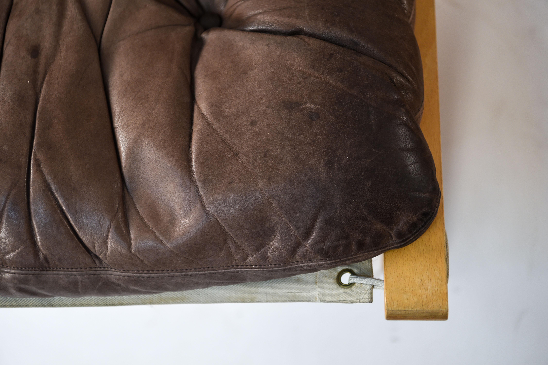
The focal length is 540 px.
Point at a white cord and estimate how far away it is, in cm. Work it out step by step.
Pixel: (367, 281)
Endpoints: (348, 277), (383, 284)
Apparent span = √((383 − 348)² + (284 − 277)²) = 36 px
Actual span ≈ 2.9 cm
Distance from the camera = focal length × actual span ÷ apparent span = 540 × 2.9 ÷ 36 = 43.5 cm
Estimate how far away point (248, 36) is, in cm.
38.6
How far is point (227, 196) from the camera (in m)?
0.36
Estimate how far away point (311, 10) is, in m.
0.39
